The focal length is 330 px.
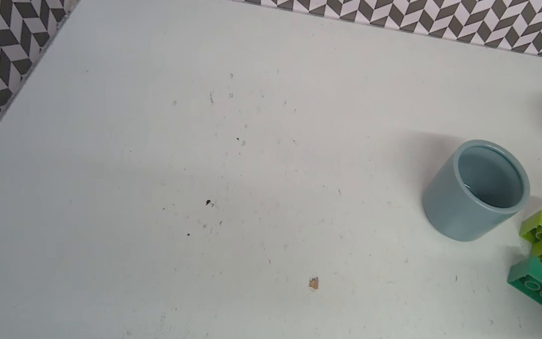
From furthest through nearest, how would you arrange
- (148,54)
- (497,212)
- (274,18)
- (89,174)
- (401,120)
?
(274,18) → (148,54) → (401,120) → (89,174) → (497,212)

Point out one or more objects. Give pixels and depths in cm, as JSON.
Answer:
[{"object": "scuffed white table", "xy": [138, 206], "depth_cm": 33.8}]

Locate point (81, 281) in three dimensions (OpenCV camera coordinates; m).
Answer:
(-0.159, 0.090, 0.302)

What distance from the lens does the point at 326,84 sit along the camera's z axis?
443 millimetres

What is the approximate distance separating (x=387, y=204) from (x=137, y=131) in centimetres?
28.4

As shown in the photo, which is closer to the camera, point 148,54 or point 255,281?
point 255,281

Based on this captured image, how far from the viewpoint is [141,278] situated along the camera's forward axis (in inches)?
12.02

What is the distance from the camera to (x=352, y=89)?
1.444 feet

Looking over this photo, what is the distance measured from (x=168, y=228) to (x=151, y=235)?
0.050ft

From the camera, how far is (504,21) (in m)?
0.488

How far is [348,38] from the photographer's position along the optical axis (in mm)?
498

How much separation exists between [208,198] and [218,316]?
0.350ft

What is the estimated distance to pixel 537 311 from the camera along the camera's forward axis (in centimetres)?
30.1

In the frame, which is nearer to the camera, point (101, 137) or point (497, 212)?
point (497, 212)

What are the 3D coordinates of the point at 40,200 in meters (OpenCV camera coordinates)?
(-0.214, 0.028, 0.338)

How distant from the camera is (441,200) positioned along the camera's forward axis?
1.043ft

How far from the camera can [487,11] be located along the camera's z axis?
1.579 feet

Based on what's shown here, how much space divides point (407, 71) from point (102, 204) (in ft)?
1.386
